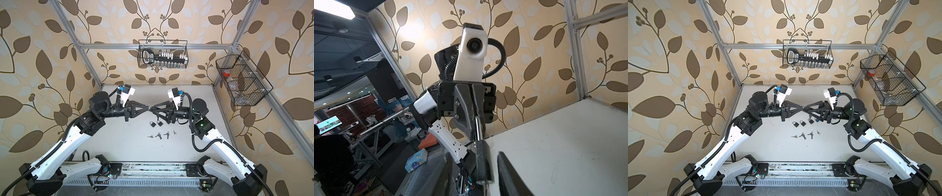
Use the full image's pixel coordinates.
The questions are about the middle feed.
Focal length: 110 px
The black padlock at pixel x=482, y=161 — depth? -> ~89 mm.
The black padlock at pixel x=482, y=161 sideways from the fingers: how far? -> Right by 7 mm.
